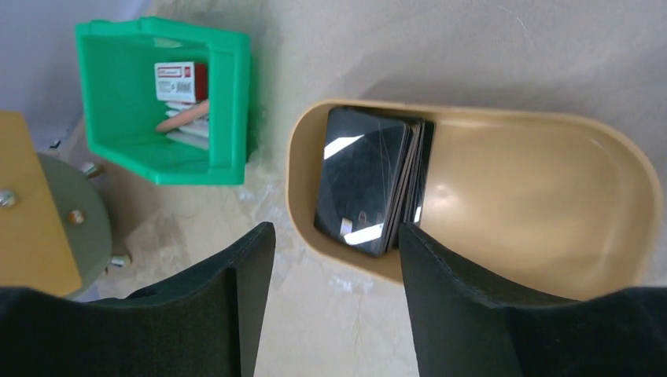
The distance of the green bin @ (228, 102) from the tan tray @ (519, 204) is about 21.6 cm.
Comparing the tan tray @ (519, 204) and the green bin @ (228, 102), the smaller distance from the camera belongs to the tan tray.
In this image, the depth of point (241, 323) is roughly 9.7 cm.
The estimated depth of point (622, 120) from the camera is 15.7 cm.
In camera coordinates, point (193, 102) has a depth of 32.7 cm.
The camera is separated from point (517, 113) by 14.5 cm.
